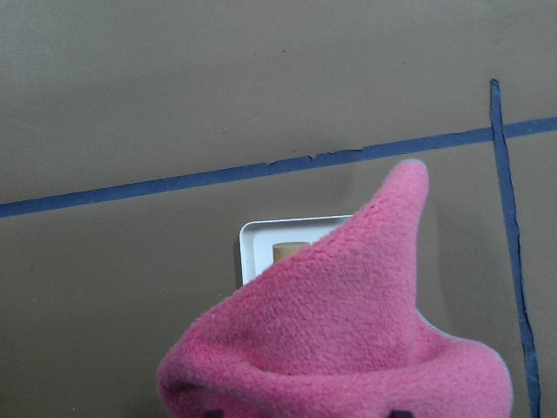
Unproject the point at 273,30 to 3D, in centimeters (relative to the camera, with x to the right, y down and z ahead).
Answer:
(-0.4, -13.2, 29.5)

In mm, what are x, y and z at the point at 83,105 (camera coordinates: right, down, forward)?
(-145, -78, 300)

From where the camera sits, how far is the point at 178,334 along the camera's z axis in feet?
0.996

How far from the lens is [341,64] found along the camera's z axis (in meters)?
0.295

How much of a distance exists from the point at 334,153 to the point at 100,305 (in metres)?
0.208

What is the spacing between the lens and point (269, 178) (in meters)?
0.298

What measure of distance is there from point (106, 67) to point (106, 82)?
0.036ft

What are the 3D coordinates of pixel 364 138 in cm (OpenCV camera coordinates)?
(6.2, -5.4, 29.6)

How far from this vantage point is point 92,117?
30.0 centimetres

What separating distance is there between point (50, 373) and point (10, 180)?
149 millimetres

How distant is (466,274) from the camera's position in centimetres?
29.7

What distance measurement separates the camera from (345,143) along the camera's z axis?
0.297 m

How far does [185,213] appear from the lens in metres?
0.301

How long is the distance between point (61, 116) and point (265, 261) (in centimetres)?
18.6

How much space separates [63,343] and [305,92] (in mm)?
261

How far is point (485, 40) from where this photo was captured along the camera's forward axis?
0.292 meters

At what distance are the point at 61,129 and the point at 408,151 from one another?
257 millimetres

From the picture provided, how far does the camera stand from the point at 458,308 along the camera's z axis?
11.74 inches
